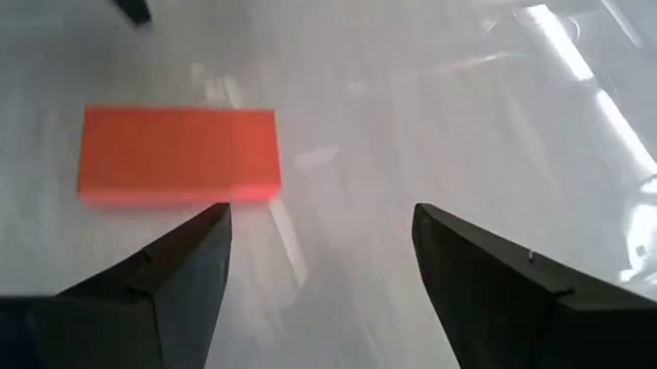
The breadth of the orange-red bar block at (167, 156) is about 3.2 cm.
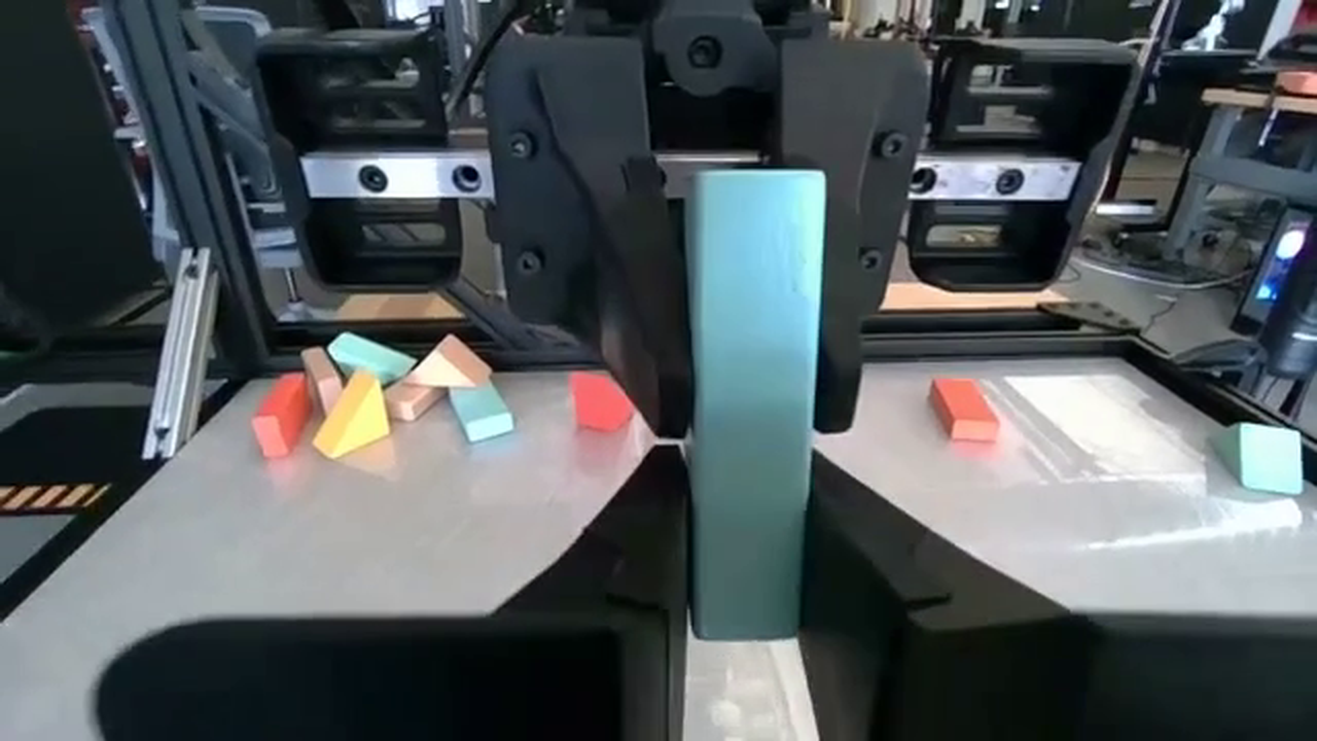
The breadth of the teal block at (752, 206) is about 1.5 cm.
